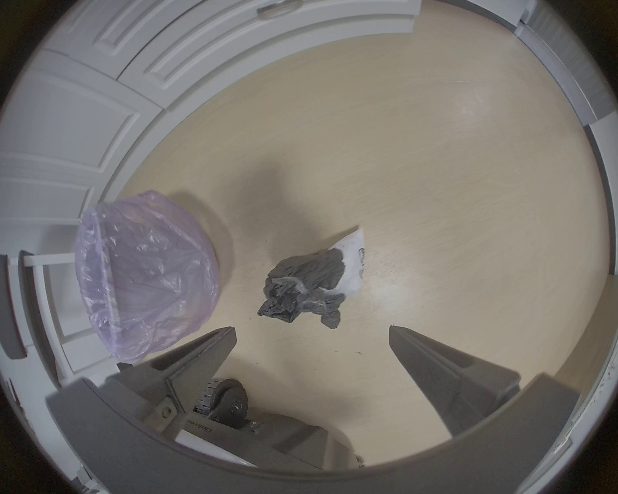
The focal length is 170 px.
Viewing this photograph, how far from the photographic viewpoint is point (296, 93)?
304 millimetres

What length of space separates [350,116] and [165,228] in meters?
0.396

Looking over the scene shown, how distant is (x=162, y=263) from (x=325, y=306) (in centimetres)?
22.8

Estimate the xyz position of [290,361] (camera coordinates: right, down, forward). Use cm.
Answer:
(-4.1, 25.7, 33.2)

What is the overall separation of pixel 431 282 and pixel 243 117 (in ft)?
1.825

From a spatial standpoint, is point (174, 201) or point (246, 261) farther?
point (174, 201)

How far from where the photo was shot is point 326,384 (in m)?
0.319

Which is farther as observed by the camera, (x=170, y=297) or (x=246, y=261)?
(x=246, y=261)

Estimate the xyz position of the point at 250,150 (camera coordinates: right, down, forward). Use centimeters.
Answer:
(-12.9, -21.7, 33.0)

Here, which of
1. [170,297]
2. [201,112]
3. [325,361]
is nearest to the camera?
[170,297]

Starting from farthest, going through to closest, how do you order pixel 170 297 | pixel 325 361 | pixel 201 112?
1. pixel 201 112
2. pixel 325 361
3. pixel 170 297

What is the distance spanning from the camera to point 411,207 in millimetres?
274

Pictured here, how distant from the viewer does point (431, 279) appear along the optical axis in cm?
27.1

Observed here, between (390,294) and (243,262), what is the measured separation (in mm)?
302

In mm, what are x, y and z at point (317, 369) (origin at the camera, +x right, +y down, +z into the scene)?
(21, 271, 321)

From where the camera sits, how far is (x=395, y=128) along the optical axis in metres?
0.269

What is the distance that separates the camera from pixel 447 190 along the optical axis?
25.7 cm

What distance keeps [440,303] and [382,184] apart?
26.0cm

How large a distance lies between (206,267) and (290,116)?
35.1 cm

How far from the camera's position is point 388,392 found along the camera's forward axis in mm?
293

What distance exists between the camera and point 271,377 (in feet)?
1.130

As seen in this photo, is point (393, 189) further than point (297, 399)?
No

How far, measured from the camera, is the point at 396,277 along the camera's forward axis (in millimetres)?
284
